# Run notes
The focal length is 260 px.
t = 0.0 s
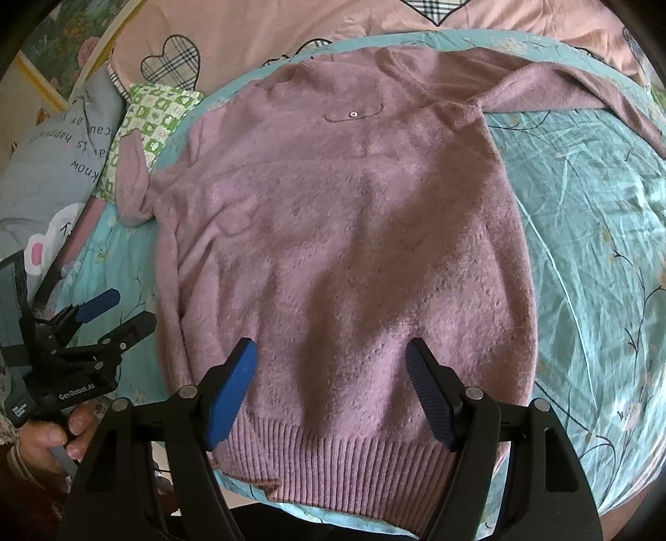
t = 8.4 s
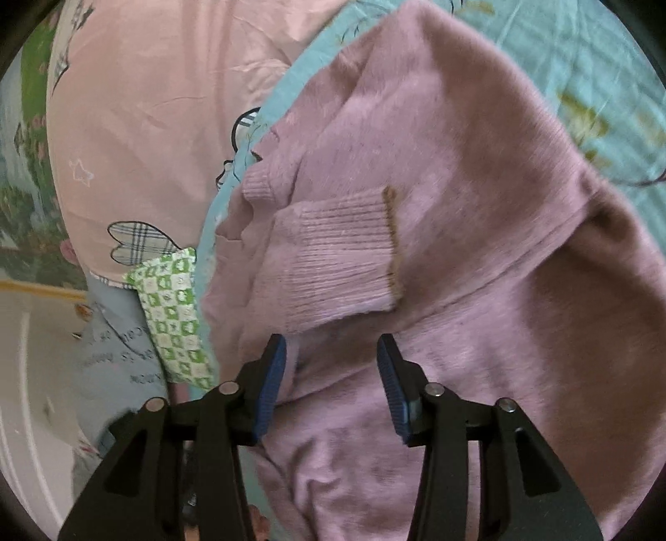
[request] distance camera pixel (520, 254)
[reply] The distance from the camera to pixel (520, 254) is 8.3 cm.
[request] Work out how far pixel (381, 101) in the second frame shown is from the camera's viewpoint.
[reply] Pixel (381, 101) in the second frame shown is at a depth of 12.8 cm.
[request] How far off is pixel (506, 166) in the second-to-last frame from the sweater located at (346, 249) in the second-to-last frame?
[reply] The sweater located at (346, 249) in the second-to-last frame and pixel (506, 166) in the second-to-last frame are 16.6 cm apart.
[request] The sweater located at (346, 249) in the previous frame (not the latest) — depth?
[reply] In camera coordinates, the sweater located at (346, 249) in the previous frame (not the latest) has a depth of 20.1 cm.
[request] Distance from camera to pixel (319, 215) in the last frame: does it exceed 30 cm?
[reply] no
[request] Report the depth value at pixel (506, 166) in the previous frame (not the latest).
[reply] Seen from the camera, pixel (506, 166) in the previous frame (not the latest) lies at a depth of 17.6 cm.
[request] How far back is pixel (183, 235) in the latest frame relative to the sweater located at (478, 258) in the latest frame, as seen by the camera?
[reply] The distance from the camera to pixel (183, 235) in the latest frame exceeds that to the sweater located at (478, 258) in the latest frame by 36.4 cm.
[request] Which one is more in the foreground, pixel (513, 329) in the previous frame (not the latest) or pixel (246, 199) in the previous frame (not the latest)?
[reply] Looking at pixel (513, 329) in the previous frame (not the latest) and pixel (246, 199) in the previous frame (not the latest), what sits nearer the lens is pixel (513, 329) in the previous frame (not the latest).
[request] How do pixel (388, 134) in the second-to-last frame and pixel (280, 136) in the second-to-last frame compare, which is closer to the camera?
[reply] In the depth comparison of pixel (388, 134) in the second-to-last frame and pixel (280, 136) in the second-to-last frame, the closer one is pixel (388, 134) in the second-to-last frame.
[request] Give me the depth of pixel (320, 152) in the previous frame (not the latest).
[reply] The camera sees pixel (320, 152) in the previous frame (not the latest) at a depth of 24.8 cm.
